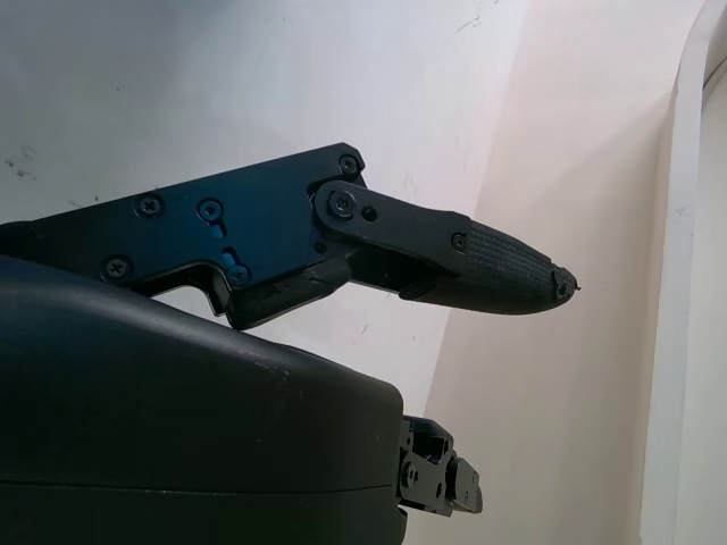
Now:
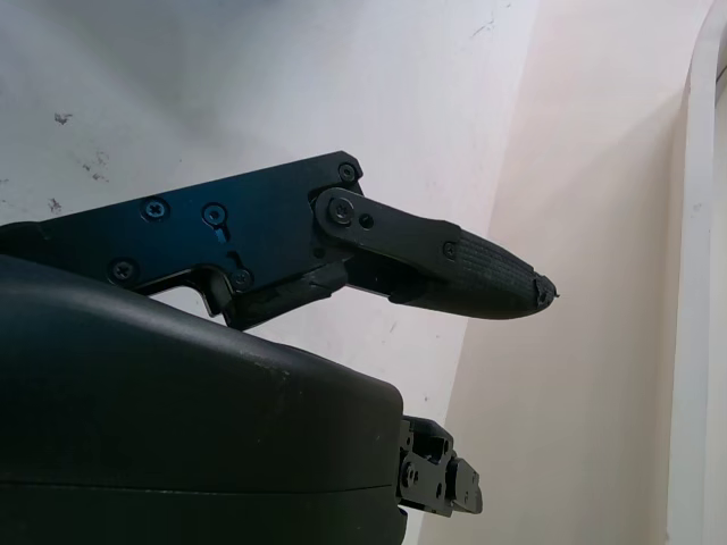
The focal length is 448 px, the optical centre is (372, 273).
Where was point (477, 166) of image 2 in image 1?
[461, 164]
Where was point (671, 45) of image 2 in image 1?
[662, 46]
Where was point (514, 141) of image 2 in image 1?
[500, 139]
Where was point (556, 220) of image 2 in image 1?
[540, 222]
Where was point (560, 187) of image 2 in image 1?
[545, 188]
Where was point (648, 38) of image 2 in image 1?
[639, 38]
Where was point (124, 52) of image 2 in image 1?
[58, 37]
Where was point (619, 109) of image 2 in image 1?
[608, 110]
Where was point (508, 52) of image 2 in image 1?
[496, 49]
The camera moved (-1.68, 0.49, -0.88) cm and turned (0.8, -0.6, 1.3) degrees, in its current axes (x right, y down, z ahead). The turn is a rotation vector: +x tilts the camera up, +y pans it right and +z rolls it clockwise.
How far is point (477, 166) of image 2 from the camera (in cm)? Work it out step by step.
In image 1: (461, 164)
Lens distortion: small
With the camera's turn undone = (461, 164) rotated by (-0.8, 0.6, -1.3) degrees = (463, 168)
Shift in x = 463 - 477 = -14 px
Pixels from centre = 463 - 372 = 91 px
Depth = (focal length × move right - pixels from centre × move ahead) / shift = (448 × (-1.68) - 91 × (-0.88)) / (-14) = (-752.64 - (-80.08)) / (-14) = -672.56 / (-14) = 48.0 cm
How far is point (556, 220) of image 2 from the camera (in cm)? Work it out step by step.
In image 1: (540, 222)
Lens distortion: small
With the camera's turn undone = (540, 222) rotated by (-0.8, 0.6, -1.3) degrees = (544, 224)
Shift in x = 544 - 556 = -12 px
Pixels from centre = 544 - 372 = 172 px
Depth = (focal length × move right - pixels from centre × move ahead) / shift = (448 × (-1.68) - 172 × (-0.88)) / (-12) = (-752.64 - (-151.36)) / (-12) = -601.28 / (-12) = 50.1 cm
